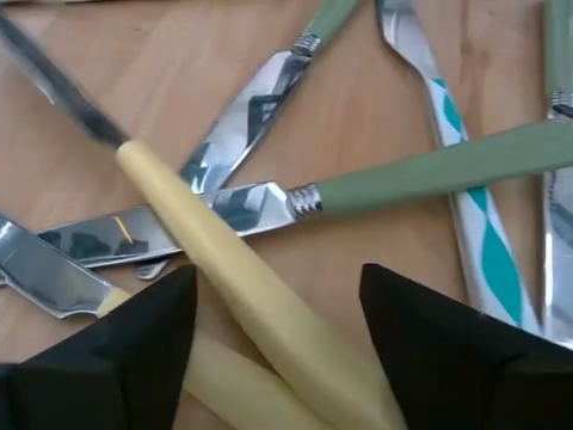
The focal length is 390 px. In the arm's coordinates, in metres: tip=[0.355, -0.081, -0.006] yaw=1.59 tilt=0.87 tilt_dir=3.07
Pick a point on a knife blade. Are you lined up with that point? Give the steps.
Knife blade: at (567, 183)
Going straight down, the gripper lands at: (276, 286)
Offset right in the image: about 0.109 m
Offset up in the image: about 0.042 m
Image right, in the arm's axes = (cos(yaw), sin(yaw)) = (cos(1.59), sin(1.59)) = (-0.019, 1.000)
Image up, in the arm's axes = (-sin(yaw), cos(yaw)) = (-1.000, -0.019)
Move = offset right * image right + offset up * image up = 0.109 * (-0.019, 1.000) + 0.042 * (-1.000, -0.019) = (-0.044, 0.108) m
New position = tip + move = (0.355, -0.081) + (-0.044, 0.108) = (0.311, 0.027) m
Length of the move = sqrt((-0.044)^2 + 0.108^2) = 0.117 m
Lined up (within 0.02 m)? 0.117 >= 0.02, so no
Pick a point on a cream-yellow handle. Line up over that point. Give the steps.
Cream-yellow handle: at (331, 370)
Going straight down, the gripper lands at: (276, 286)
Offset right in the image: about 0.010 m
Offset up in the image: about -0.024 m
Image right, in the arm's axes = (cos(yaw), sin(yaw)) = (cos(1.59), sin(1.59)) = (-0.019, 1.000)
Image up, in the arm's axes = (-sin(yaw), cos(yaw)) = (-1.000, -0.019)
Move = offset right * image right + offset up * image up = 0.010 * (-0.019, 1.000) + (-0.024) * (-1.000, -0.019) = (0.024, 0.010) m
New position = tip + move = (0.355, -0.081) + (0.024, 0.010) = (0.379, -0.071) m
Length of the move = sqrt(0.024^2 + 0.010^2) = 0.026 m
Lined up to begin with (within 0.02 m)? 0.026 >= 0.02, so no
